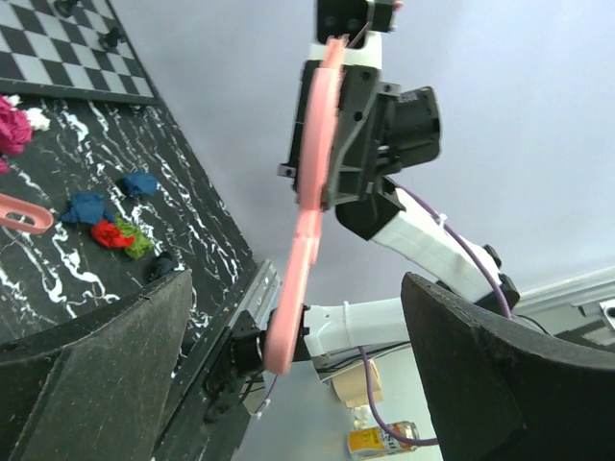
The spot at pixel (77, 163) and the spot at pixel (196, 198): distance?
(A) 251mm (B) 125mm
(A) 251mm
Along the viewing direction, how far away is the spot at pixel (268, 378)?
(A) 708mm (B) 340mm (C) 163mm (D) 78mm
(A) 708mm
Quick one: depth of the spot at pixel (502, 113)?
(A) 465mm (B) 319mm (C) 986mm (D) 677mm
(D) 677mm
